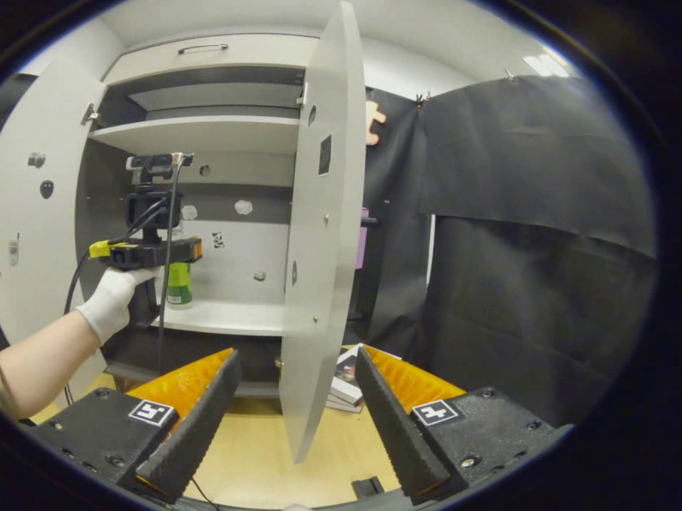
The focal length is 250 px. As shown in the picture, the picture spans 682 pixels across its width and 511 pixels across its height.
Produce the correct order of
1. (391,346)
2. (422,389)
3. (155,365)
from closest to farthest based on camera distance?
(422,389) < (155,365) < (391,346)

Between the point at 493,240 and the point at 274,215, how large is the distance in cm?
78.2

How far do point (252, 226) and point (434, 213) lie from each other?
31.15 inches

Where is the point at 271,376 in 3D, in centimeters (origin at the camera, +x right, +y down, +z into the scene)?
(-17.4, 37.5, 56.0)

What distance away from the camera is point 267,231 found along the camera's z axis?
2.120 feet

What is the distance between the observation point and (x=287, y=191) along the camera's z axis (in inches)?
25.33

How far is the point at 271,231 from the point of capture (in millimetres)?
650

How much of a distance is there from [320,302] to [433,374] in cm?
110.1

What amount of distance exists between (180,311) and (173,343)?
0.264m

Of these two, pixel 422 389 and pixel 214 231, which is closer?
pixel 422 389

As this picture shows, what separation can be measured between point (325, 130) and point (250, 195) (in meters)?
0.462

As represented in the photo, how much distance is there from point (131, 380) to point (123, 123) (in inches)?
30.45

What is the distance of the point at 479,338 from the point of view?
82.0cm

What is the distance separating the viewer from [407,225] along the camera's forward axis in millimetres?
1103

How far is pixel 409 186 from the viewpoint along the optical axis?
1.075 m

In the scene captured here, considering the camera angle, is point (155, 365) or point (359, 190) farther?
point (155, 365)

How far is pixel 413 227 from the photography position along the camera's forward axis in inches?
43.75

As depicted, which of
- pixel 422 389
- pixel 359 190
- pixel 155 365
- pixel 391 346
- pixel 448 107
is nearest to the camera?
pixel 422 389

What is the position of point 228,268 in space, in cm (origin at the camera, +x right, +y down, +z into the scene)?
(-31.4, 4.3, 62.9)

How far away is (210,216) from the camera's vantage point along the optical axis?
58.6 centimetres

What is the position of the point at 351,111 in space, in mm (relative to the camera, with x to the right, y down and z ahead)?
(14, -125, 156)

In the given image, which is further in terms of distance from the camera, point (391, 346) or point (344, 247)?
point (391, 346)

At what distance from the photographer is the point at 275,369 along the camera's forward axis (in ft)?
1.925
